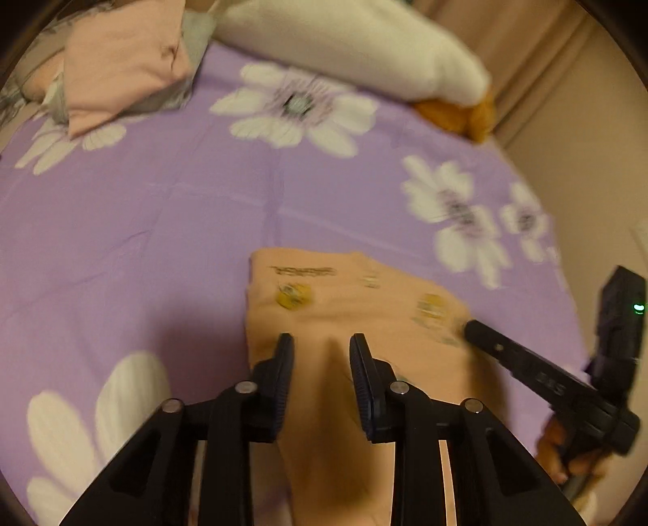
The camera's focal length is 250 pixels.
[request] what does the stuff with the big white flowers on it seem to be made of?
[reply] it looks like a soft woven fabric, maybe cotton.
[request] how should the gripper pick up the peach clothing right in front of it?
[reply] pinch a fold of the fabric gently and lift it slowly so it doesn't snag or stretch.
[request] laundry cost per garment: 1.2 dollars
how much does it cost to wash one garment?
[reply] it costs 1.2 dollars per garment.
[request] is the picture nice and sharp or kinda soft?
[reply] it's kinda soft and a bit blurry, especially in the background.
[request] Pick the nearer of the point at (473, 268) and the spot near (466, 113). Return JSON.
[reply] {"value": "point at (473, 268)"}
